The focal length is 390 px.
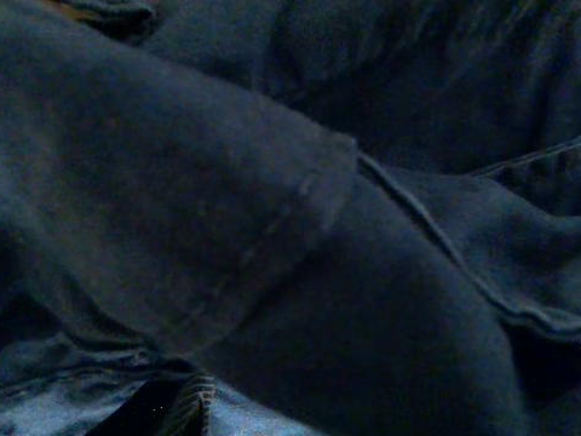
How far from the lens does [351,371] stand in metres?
0.068

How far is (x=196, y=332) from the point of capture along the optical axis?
70 millimetres

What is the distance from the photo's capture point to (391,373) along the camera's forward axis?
6.7 cm

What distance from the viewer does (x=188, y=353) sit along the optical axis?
0.071 m

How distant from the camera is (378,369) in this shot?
0.067 m

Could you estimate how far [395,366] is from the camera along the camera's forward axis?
0.220ft
